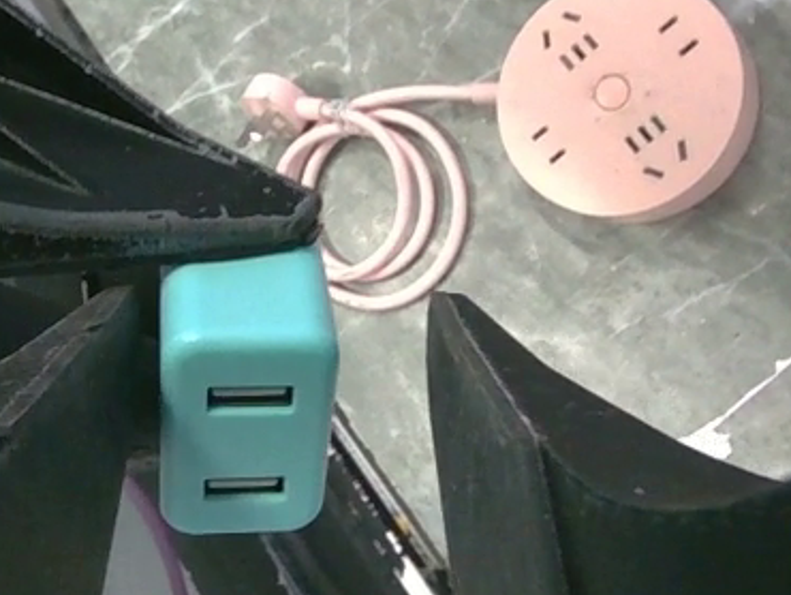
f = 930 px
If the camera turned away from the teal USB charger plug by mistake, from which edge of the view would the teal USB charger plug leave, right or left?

left

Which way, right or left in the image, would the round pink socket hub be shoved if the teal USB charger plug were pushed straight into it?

right

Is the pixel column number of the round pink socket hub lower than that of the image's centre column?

no

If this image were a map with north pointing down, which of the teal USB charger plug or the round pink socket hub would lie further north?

the teal USB charger plug

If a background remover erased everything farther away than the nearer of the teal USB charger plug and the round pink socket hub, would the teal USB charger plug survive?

yes

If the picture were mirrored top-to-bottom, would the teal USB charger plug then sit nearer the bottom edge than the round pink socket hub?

no

